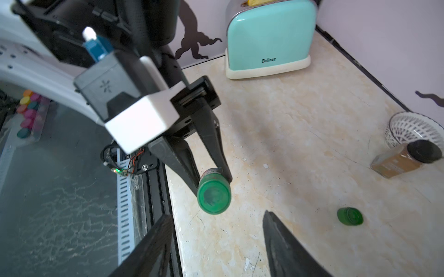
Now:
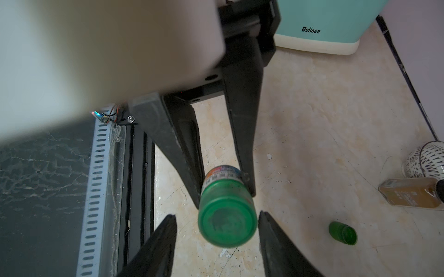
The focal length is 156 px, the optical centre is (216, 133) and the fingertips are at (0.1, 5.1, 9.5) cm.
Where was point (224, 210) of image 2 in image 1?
[209, 190]
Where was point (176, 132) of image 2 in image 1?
[176, 155]
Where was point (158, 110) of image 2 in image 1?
[164, 145]
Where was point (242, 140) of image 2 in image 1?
[212, 148]
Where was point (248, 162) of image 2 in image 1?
[220, 159]
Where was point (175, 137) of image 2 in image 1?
[175, 157]
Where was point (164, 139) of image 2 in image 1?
[170, 160]
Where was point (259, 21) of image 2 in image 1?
[203, 88]
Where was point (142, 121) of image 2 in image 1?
[157, 153]
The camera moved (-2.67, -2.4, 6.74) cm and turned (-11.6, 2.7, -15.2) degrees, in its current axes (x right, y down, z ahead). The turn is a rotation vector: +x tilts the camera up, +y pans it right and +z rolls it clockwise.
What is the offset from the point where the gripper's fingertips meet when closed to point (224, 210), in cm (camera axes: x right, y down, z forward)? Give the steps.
In image 1: (209, 190)
Lens distortion: small
Without the rotation = (209, 190) rotated by (11.6, -2.7, 15.2) degrees = (192, 152)
Parallax in y = 152 - 210 = -58 px
Pixels from centre = 152 - 133 = 19 px
Depth = (focal length * move down - pixels from centre * move ahead) / parallax = (156 * (-2.4) - 19 * 6.74) / (-58) = (-374.4 - 128.06) / (-58) = -502.46 / (-58) = 8.7 cm
Right of the camera ≈ 0.4 cm
Down from the camera ≈ 4.0 cm
From the fingertips = (right, down, depth) - fingertips = (0.4, 4.0, 8.7) - (0.1, 5.1, 9.5) = (0.3, -1.1, -0.8) cm
Between the fingers? maybe
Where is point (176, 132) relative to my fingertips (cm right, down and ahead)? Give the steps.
In image 1: (176, 155)
Lens distortion: small, but non-square pixels can throw off triangulation
Depth by eye ≈ 8.8 cm
Right of the camera = (x - centre x) * depth / focal length = (176 - 216) * 8.8 / 156 = -2.3 cm
Down from the camera = (y - centre y) * depth / focal length = (132 - 133) * 8.8 / 156 = -0.1 cm
From the fingertips = (right, down, depth) - fingertips = (-2.3, -0.1, 8.8) - (0.1, 5.1, 9.5) = (-2.4, -5.2, -0.7) cm
Between the fingers? no
